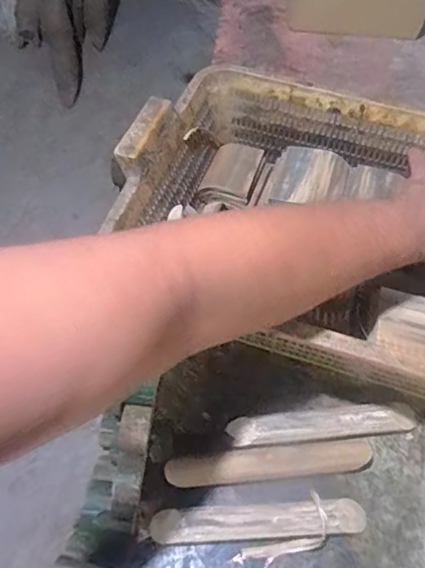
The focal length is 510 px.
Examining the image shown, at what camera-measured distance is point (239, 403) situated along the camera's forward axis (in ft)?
1.47

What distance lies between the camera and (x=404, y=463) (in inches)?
16.88

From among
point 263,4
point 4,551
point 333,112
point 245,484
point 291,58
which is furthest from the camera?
point 4,551

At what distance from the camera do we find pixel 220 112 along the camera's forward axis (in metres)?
0.55

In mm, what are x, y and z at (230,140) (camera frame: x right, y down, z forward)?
(22, -168, 570)

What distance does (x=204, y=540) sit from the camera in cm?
39.2

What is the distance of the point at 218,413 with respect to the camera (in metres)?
0.45

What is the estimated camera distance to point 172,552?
39.6cm

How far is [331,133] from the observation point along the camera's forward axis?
536 mm

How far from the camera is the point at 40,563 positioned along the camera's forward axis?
0.89 metres

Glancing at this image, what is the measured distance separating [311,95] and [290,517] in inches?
15.52

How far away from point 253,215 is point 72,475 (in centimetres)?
78.1

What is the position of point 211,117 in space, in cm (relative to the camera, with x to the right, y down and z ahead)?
(-0.1, -19.1, 55.8)

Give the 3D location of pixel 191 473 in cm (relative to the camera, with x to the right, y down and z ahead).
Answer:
(-1.4, 14.0, 41.3)

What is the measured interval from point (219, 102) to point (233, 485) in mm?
379

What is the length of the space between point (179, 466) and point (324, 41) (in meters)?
0.65

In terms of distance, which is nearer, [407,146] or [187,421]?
[187,421]

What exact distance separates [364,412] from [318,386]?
4.2 cm

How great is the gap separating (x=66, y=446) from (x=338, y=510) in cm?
65.1

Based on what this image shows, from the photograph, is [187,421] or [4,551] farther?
[4,551]

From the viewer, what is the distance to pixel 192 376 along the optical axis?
455mm

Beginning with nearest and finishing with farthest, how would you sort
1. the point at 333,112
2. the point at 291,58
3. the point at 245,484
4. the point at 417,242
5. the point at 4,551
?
the point at 417,242 < the point at 245,484 < the point at 333,112 < the point at 291,58 < the point at 4,551
